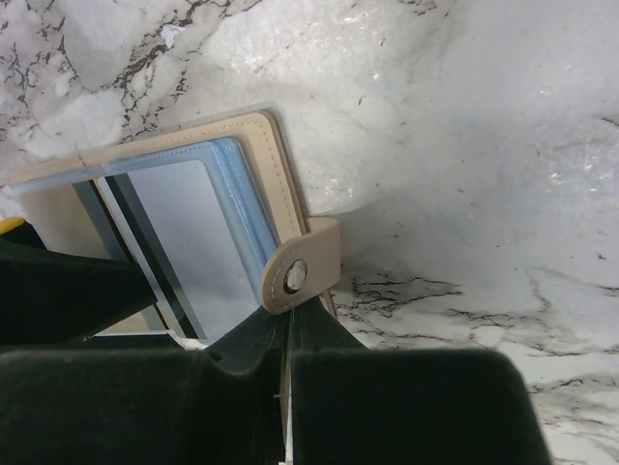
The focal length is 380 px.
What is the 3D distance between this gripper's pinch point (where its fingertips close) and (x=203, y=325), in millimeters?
60

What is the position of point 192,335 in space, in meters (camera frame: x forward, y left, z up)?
(0.188, 0.060, -0.050)

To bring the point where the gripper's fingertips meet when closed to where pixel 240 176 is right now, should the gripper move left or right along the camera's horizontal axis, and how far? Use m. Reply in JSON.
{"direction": "left", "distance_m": 0.019}

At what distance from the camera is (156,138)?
0.15m

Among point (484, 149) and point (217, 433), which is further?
point (484, 149)

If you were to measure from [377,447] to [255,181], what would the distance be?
0.11m

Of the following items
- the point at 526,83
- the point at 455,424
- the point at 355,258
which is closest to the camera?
the point at 455,424

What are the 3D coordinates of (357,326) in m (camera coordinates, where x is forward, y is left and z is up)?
(0.156, -0.018, -0.038)

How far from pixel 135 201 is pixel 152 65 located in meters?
0.06

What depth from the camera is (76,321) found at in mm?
168

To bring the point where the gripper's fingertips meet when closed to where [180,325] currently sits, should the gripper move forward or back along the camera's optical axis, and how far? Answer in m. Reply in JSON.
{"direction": "forward", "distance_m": 0.038}

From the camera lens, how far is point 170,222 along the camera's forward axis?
155 millimetres

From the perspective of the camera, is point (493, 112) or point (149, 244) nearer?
point (493, 112)

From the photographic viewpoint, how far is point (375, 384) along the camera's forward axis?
31 millimetres

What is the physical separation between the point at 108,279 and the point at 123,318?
0.072 ft

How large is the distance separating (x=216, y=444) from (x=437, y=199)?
0.10m

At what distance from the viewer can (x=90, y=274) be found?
0.537 feet

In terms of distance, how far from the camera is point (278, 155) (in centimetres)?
12.7

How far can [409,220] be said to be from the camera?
125mm

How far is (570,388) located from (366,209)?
0.314 ft

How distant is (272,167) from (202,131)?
31 millimetres

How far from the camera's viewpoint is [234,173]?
0.13 meters

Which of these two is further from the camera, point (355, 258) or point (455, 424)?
point (355, 258)

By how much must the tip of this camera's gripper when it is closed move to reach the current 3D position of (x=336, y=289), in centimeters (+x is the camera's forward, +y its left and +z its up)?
(0.2, -1.5, -0.2)

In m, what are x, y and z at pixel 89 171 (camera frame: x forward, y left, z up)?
(0.168, 0.100, 0.028)

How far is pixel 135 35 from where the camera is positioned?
13.1 centimetres

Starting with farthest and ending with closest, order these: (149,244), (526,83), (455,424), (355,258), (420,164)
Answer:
(149,244)
(355,258)
(420,164)
(526,83)
(455,424)
